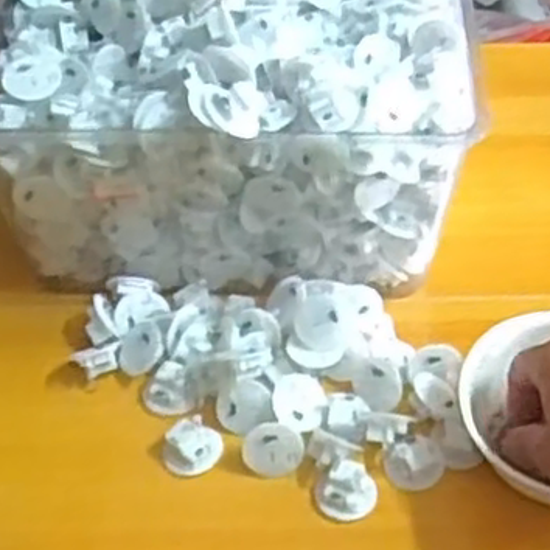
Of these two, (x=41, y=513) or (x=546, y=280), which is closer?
(x=41, y=513)

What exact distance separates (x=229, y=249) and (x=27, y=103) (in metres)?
0.146

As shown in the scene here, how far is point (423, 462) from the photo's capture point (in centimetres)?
56.3

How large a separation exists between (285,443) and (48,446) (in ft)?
0.449

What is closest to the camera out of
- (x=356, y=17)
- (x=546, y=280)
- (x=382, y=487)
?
(x=382, y=487)

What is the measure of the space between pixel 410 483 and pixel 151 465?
144mm

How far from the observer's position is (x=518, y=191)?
27.98 inches

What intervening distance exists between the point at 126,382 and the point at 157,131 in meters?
0.156

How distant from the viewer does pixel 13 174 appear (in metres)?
0.602

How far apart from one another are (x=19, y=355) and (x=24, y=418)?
0.046 m

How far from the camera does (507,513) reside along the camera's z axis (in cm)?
57.3

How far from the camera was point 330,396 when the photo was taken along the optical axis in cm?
59.4

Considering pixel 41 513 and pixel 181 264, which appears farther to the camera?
pixel 181 264

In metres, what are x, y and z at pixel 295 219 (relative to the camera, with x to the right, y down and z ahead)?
(0.012, -0.033, 0.608)

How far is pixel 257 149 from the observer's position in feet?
1.855

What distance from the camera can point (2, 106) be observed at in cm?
60.4

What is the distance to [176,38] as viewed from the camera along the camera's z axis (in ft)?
2.007

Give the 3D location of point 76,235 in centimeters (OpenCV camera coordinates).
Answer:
(-12.1, -2.5, 64.2)

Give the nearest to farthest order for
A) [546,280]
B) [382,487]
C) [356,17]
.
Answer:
[382,487] → [356,17] → [546,280]

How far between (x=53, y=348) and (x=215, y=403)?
11.7 centimetres

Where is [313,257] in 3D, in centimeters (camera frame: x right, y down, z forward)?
(2.4, -1.1, 63.9)

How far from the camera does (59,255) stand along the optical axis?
25.62 inches

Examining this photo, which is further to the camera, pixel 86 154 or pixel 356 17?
pixel 356 17
